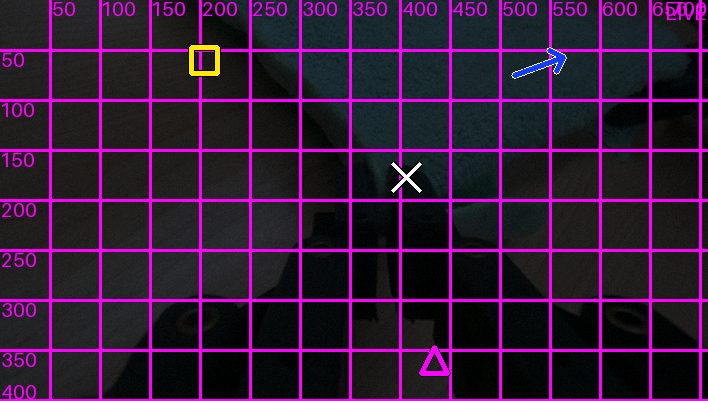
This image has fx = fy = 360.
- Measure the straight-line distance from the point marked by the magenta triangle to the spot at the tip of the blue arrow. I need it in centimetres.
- 15.2cm.
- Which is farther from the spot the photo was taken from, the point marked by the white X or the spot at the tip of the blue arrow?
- The spot at the tip of the blue arrow.
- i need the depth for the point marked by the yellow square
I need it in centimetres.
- 14.3cm.
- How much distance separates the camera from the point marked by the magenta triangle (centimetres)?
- 11.7cm.
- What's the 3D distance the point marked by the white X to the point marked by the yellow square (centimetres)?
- 9.8cm.
